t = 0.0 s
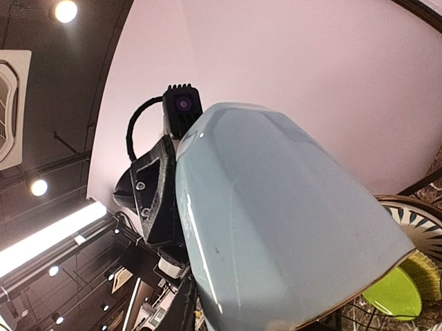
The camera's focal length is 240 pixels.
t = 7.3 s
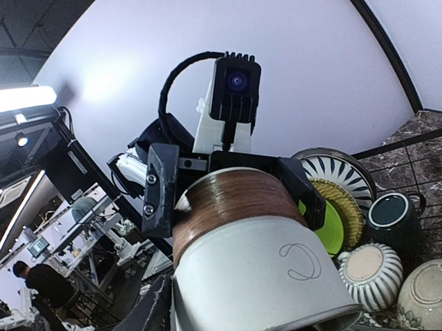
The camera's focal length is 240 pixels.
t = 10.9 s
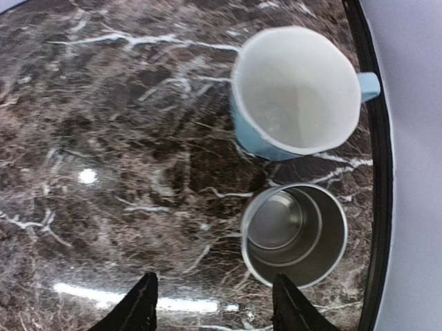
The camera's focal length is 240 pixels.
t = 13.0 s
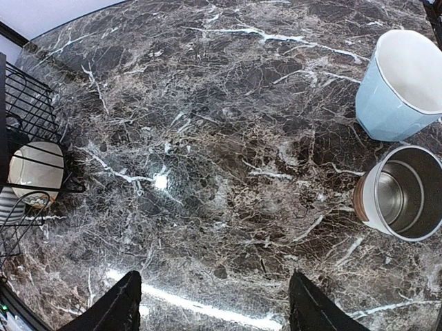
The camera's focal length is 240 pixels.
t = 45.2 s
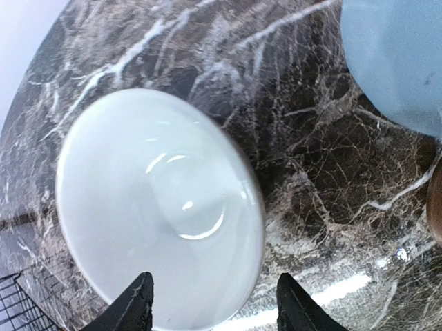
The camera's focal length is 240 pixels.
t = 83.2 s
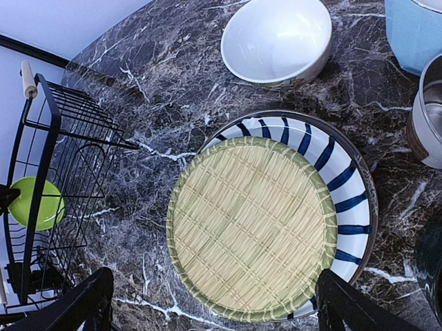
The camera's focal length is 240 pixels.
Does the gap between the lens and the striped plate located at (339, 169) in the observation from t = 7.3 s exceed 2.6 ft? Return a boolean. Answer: False
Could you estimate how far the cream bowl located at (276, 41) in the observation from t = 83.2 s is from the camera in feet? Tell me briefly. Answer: It's roughly 0.8 ft from the lens.
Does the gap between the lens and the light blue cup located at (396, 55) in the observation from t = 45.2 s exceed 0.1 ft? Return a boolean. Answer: True
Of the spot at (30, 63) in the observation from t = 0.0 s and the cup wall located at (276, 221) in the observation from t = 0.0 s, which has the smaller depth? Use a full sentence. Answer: The cup wall located at (276, 221) in the observation from t = 0.0 s is nearer.
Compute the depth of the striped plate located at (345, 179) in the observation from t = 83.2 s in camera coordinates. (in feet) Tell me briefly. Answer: Its depth is about 0.6 ft.
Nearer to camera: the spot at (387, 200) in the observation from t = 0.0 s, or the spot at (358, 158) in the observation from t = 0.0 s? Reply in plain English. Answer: Should be the spot at (387, 200) in the observation from t = 0.0 s.
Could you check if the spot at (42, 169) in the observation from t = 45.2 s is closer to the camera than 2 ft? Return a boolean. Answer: True
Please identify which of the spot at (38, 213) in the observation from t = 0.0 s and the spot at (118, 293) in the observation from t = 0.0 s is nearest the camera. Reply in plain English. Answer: The spot at (38, 213) in the observation from t = 0.0 s, it seems.
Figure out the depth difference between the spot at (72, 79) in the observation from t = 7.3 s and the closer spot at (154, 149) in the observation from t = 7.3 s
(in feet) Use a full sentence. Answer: The spot at (72, 79) in the observation from t = 7.3 s is farther by 1.7 ft.
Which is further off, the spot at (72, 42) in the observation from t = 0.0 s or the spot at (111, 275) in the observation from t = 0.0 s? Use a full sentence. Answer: The spot at (111, 275) in the observation from t = 0.0 s is farther.
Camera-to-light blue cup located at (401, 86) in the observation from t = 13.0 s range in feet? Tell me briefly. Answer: Estimated at 0.6 ft.
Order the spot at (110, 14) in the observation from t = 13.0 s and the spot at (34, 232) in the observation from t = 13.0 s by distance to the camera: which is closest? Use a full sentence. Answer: Pretty sure it's the spot at (34, 232) in the observation from t = 13.0 s.
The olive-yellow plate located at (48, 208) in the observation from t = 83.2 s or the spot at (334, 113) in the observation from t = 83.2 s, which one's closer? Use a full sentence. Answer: It's the spot at (334, 113) in the observation from t = 83.2 s.
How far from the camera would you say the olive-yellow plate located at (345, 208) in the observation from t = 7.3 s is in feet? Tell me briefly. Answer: 1.2 ft, roughly.
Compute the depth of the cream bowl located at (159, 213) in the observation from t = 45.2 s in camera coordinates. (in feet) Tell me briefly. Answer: It's roughly 0.5 ft from the lens.
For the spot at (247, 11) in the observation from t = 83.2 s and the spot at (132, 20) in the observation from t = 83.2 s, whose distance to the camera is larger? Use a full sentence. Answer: The spot at (132, 20) in the observation from t = 83.2 s is further.
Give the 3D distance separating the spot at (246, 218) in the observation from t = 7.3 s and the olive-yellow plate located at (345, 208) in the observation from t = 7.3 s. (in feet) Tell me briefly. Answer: It's about 1.2 ft.
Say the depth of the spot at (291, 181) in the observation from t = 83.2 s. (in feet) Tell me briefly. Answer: 0.6 ft from the camera.
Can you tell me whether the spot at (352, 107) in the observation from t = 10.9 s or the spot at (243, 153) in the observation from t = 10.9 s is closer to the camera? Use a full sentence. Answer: The closer one is the spot at (352, 107) in the observation from t = 10.9 s.
